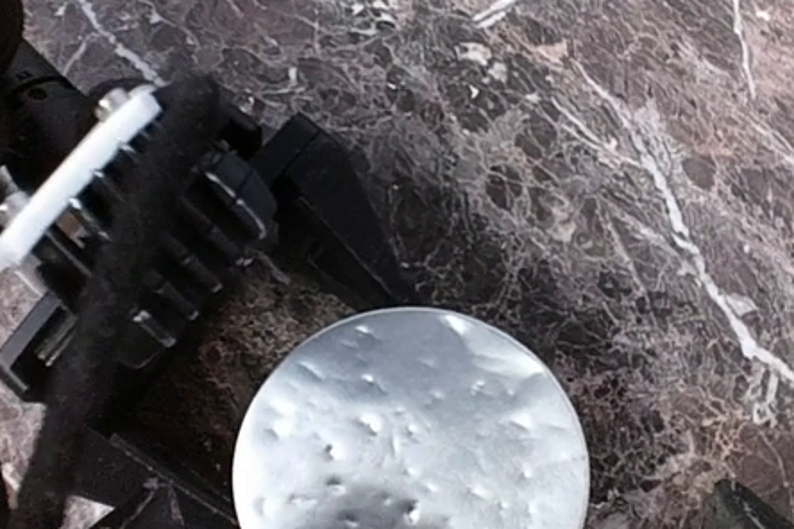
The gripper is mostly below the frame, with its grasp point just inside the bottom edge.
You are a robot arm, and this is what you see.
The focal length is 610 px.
(1) depth of the round metal lid seen at column 410, row 458
Report lengths in mm.
Solution: About 130 millimetres.
(2) How far left/right must the TCP travel to sit in line with the round metal lid seen at column 410, row 458? Report lengths in mm.
Solution: Left by 7 millimetres.
